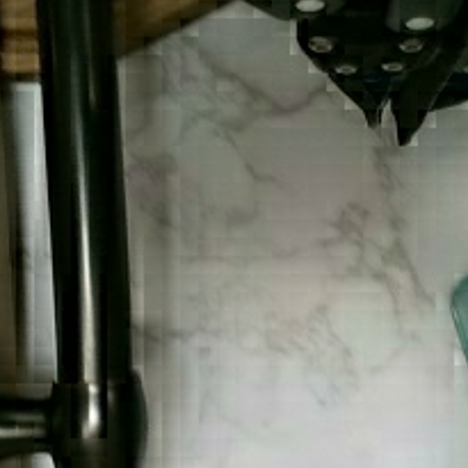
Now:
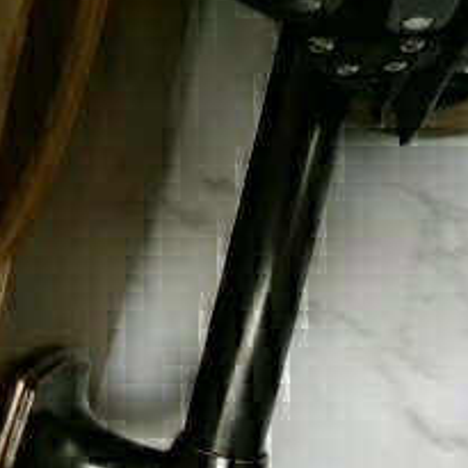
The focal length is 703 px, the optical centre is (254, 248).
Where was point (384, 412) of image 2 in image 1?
hidden
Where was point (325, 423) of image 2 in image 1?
hidden
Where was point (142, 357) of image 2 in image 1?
out of view
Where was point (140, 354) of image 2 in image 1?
out of view
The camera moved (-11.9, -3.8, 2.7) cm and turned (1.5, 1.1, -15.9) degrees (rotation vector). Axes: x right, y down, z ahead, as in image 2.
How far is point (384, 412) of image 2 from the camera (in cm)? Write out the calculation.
In image 1: hidden, so can't triangulate
Estimated depth ≈ 25.4 cm
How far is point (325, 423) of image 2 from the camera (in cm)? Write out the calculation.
In image 1: hidden, so can't triangulate
Estimated depth ≈ 25.6 cm
